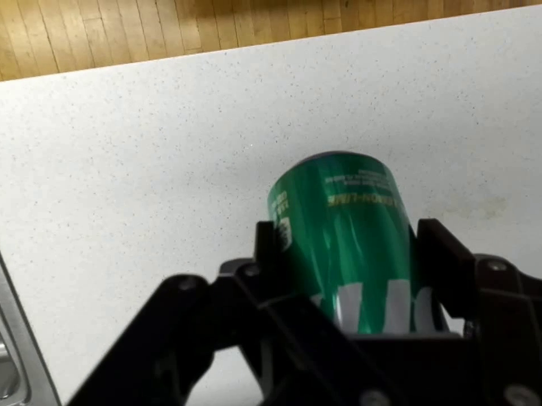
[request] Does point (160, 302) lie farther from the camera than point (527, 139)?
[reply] no
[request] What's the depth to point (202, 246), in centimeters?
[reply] 63.9 centimetres
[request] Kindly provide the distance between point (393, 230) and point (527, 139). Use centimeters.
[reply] 61.3 centimetres
